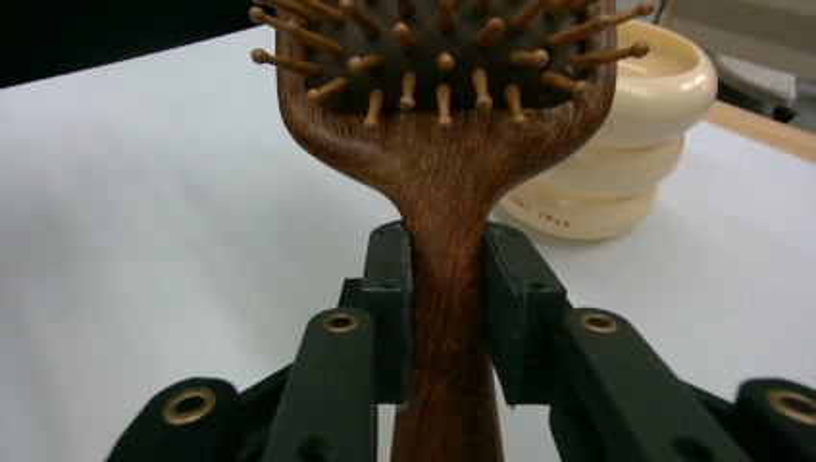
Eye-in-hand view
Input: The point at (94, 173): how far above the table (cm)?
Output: 0.0 centimetres
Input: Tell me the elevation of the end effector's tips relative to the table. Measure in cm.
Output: 9.8 centimetres
